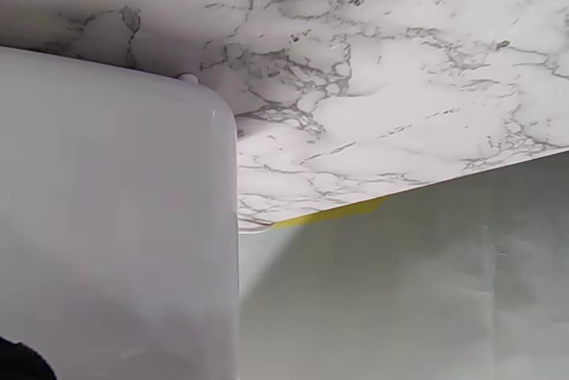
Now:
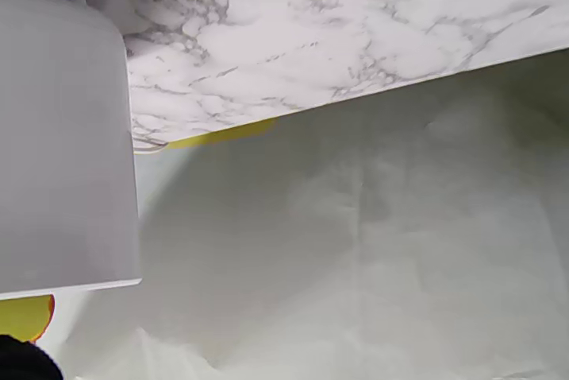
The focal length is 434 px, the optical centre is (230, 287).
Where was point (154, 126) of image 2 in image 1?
[261, 207]
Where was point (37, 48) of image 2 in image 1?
[145, 128]
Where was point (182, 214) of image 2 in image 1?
[285, 293]
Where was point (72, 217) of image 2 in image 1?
[166, 307]
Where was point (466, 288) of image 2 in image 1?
out of view
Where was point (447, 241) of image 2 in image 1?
out of view
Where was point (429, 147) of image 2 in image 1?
out of view
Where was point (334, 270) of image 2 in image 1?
[463, 365]
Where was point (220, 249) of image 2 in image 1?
[325, 332]
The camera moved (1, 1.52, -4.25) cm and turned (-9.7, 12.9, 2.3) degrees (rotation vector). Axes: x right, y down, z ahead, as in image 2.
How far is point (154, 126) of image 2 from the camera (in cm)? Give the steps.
Same point in image 1: (261, 207)
Lens distortion: small
Without the rotation = (261, 207) rotated by (9.7, -12.9, -2.3) degrees = (157, 127)
Shift in x = 157 - 154 = 3 px, too small to triangulate
Depth ≈ 49.1 cm
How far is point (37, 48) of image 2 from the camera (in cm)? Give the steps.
Same point in image 1: (145, 128)
Lens distortion: small
Without the rotation = (145, 128) rotated by (9.7, -12.9, -2.3) degrees = (15, 27)
Shift in x = 15 - 37 = -22 px
Pixels from centre = 15 - 230 = -215 px
Depth = (focal length * move right - pixels from centre * move ahead) / shift = (434 * 1 - (-215) * (-4.25)) / (-22) = (434 - 913.75) / (-22) = -479.75 / (-22) = 21.8 cm
